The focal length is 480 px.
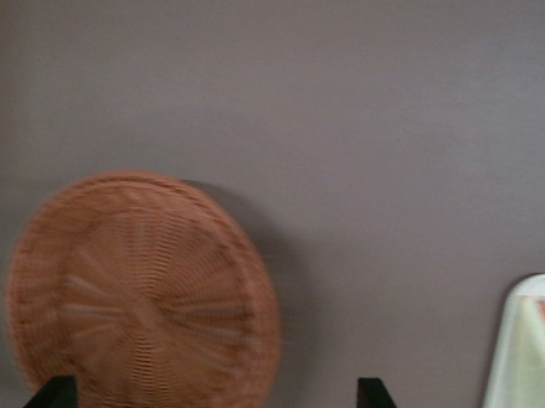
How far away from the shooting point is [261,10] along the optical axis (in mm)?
465

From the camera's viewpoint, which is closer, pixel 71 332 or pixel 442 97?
pixel 442 97

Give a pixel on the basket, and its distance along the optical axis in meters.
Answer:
[140,316], 0.501 meters

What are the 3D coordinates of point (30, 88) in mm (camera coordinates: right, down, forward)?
(-269, -128, 528)

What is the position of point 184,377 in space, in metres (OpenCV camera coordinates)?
(-0.092, 0.181, 0.492)

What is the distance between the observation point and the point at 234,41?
0.47 metres

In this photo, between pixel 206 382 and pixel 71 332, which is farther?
pixel 71 332

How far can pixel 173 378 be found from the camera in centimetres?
49.5

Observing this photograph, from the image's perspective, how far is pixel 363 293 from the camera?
0.46m

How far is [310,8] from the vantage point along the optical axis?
454mm

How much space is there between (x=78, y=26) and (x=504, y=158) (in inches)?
17.40

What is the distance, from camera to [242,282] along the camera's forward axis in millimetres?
471

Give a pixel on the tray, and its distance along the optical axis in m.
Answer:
(502,394), 0.436 m

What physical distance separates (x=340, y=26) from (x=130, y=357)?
0.40 meters

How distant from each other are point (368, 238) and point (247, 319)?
14.1 cm

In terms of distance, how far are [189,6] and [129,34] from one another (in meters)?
0.07

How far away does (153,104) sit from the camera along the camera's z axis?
49.5cm

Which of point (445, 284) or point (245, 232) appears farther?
point (245, 232)

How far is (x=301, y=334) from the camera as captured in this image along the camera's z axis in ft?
1.57
